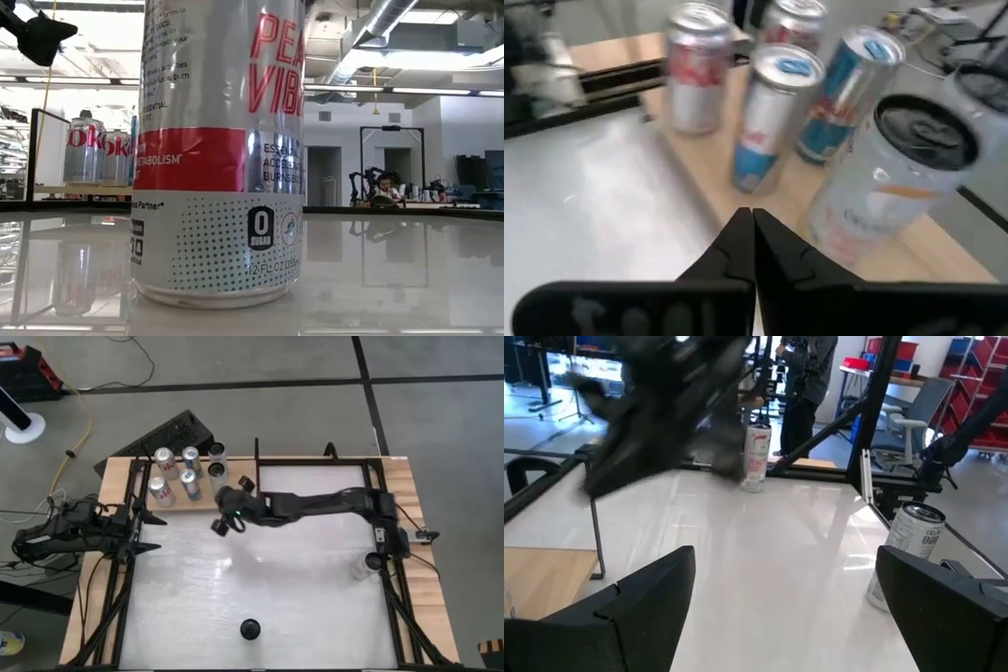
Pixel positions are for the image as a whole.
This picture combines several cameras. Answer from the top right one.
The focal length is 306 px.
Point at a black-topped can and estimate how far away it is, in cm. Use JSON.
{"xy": [892, 177], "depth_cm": 14.9}
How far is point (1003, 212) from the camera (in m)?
1.572
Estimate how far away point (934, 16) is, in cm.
275.0
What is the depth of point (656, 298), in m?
0.034
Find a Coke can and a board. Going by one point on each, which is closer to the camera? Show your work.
Coke can: at (696, 80), depth ~ 28.0 cm
Board: at (700, 153), depth ~ 33.5 cm
Depths: 28.0 < 33.5
Answer: Coke can
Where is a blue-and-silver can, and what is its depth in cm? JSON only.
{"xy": [768, 117], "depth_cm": 22.2}
